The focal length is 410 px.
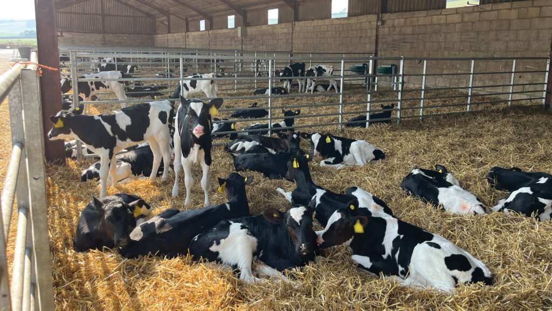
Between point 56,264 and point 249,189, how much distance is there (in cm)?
248

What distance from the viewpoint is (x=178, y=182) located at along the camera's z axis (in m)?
5.65

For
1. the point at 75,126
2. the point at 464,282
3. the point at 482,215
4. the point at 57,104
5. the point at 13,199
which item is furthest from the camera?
the point at 57,104

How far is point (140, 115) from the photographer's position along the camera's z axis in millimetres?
5566

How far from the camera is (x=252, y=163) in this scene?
6.21 metres

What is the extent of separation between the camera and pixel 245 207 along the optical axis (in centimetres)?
438

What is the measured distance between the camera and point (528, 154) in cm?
667

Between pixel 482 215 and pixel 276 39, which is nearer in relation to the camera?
pixel 482 215

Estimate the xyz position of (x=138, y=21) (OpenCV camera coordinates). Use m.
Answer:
(-12.98, -12.65, 38.44)

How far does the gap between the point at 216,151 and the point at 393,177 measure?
10.4 ft

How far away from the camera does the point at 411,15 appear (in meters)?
15.3

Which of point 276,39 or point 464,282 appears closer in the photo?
point 464,282

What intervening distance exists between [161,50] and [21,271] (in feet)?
61.1

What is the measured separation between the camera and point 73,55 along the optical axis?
20.2ft

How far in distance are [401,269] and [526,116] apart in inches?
323

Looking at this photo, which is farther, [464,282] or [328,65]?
[328,65]

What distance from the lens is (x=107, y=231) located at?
12.3 ft

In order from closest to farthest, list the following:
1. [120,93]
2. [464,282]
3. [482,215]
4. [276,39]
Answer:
[464,282] → [482,215] → [120,93] → [276,39]

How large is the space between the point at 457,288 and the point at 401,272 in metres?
0.55

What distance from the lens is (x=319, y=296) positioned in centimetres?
298

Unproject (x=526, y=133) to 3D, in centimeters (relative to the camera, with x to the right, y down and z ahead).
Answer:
(498, -43, 809)

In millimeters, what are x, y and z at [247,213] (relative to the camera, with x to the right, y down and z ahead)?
(-310, 626, 4371)

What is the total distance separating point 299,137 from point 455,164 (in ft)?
8.96
